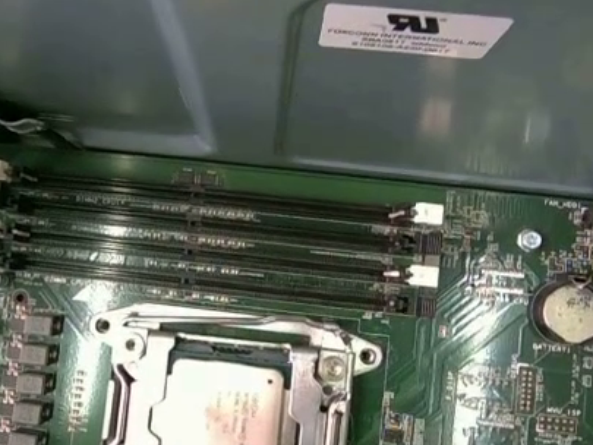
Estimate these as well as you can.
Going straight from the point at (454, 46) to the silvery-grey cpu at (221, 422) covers 140 millimeters.
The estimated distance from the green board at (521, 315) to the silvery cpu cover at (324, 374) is 72 millimeters.
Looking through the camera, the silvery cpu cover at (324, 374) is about 197 millimeters away.
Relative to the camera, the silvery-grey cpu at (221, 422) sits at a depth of 192 millimeters.
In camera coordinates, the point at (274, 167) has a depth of 212 millimeters.
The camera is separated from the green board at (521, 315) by 211 millimeters.
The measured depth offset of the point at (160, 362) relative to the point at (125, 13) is 87 millimeters.
